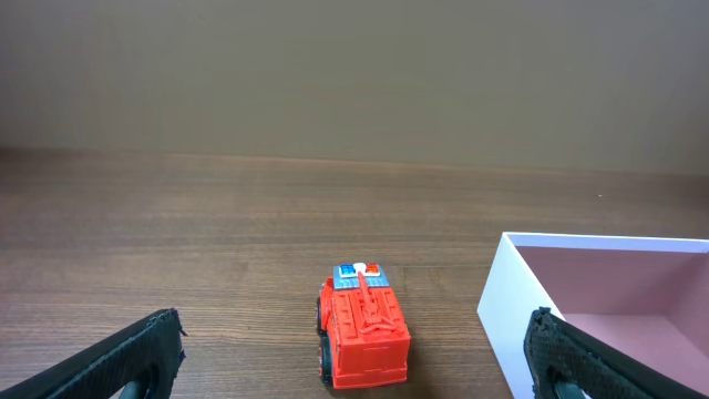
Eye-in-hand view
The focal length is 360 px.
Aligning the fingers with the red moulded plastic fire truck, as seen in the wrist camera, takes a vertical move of 10.4 cm down.
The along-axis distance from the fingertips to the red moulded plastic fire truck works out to 9.8 cm.
